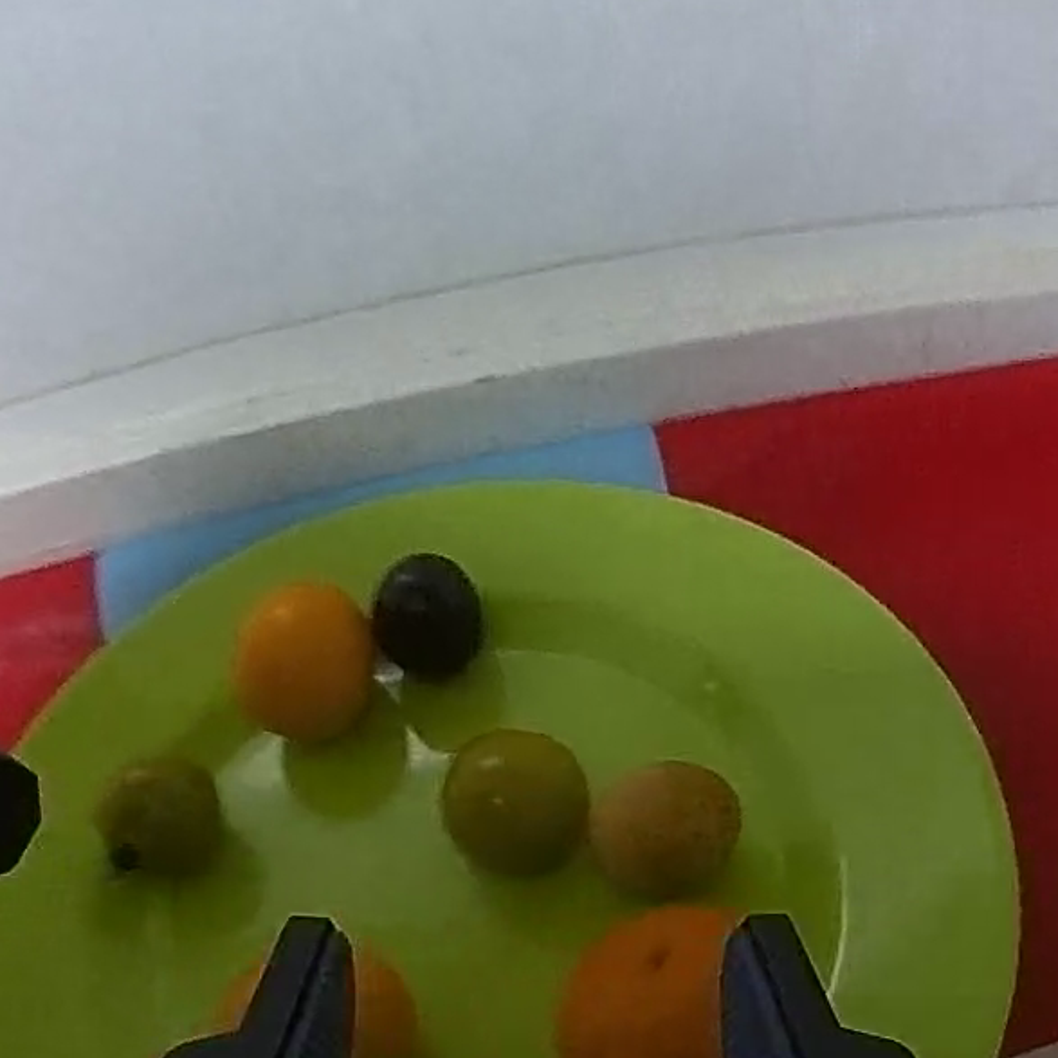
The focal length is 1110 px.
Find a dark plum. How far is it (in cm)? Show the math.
Pixel: (431, 617)
Edges: (427, 554), (427, 684)
Size in the image = 684 - 554 = 130 px
Real size ≈ 3.0 cm
Distance = focal length · real size / size in the image = 1110 · 3.0 / 130 = 25.6 cm
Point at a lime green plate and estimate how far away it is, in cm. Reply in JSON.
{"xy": [882, 707], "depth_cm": 21.9}
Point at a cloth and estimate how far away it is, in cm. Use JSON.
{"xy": [972, 527], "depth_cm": 26.5}
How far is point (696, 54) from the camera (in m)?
0.238
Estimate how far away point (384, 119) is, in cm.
24.3
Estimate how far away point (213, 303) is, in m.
0.272
